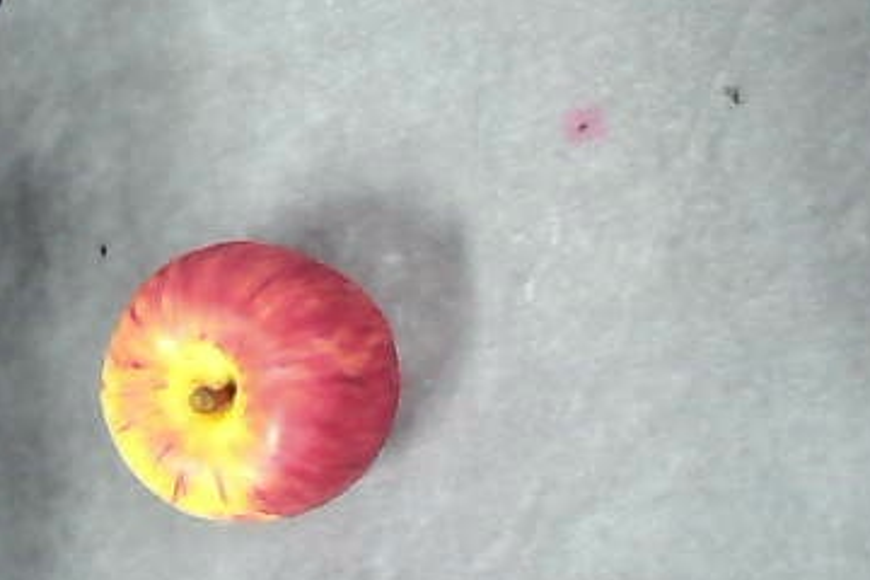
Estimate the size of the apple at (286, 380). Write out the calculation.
Actual size ~ 7.5 cm
Edges: (102, 380), (397, 380)
Size in pixels = 397 - 102 = 295 px
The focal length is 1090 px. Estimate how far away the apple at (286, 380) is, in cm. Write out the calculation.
Distance from the camera = focal length * actual size / size in pixels = 1090 * 7.5 / 295 = 27.7 cm
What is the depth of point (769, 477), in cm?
26.4
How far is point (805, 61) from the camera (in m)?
0.27
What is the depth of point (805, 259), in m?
0.26
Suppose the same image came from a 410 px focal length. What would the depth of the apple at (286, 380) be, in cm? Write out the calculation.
Distance from the camera = focal length * actual size / size in pixels = 410 * 7.5 / 295 = 10.4 cm
